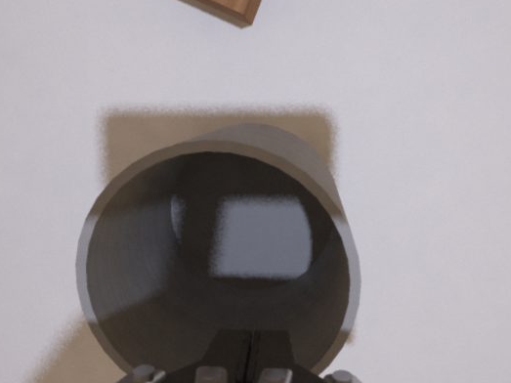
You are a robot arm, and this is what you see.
Sideways distance, fingertips to the mug? Reply in plain English.
Answer: The left-right offset of the mug with respect to the end effector is 2 centimeters to the left.
Sideways distance, fingertips to pixel [345, 203]? Reply in plain English.
Answer: The left-right offset of pixel [345, 203] with respect to the end effector is 3 centimeters to the right.
Sideways distance, fingertips to pixel [454, 229]? Reply in plain English.
Answer: The left-right offset of pixel [454, 229] with respect to the end effector is 9 centimeters to the right.
What is the distance between the camera and the mug? Reply in plain English.
Answer: From the viewpoint of this photo, the mug is 22 centimeters away.
After a 5 centimeters push forward along its pointing axis, is the end effector still shy of pixel [345, 203]? (yes/no)
Answer: Yes.
